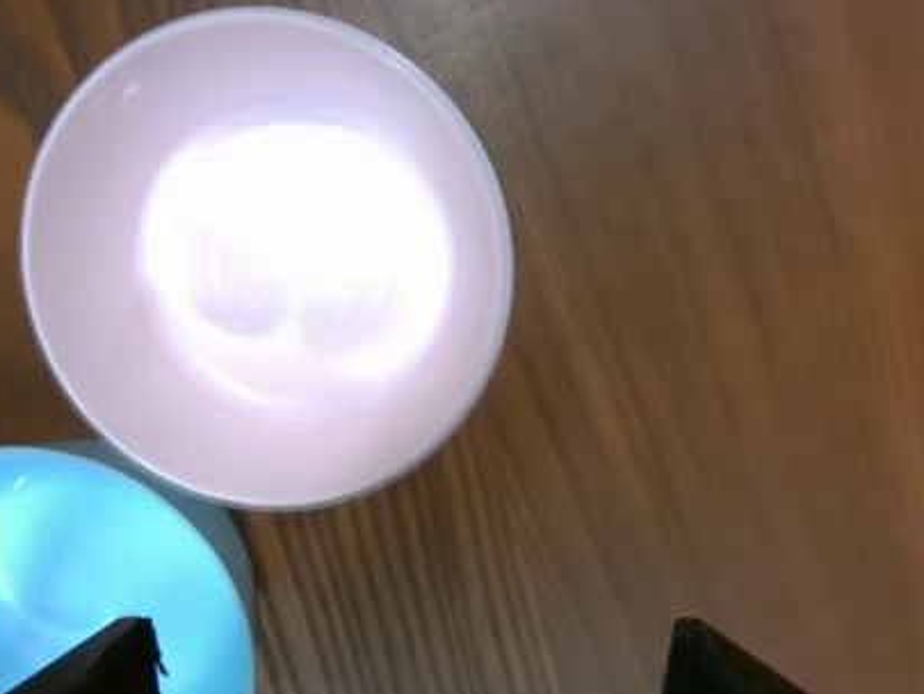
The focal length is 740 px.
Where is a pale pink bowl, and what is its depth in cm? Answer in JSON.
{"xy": [270, 231], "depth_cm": 22.4}
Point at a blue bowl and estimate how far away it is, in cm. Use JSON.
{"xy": [17, 549], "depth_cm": 25.1}
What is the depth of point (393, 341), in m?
0.229
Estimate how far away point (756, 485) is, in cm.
23.8
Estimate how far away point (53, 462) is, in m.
0.224
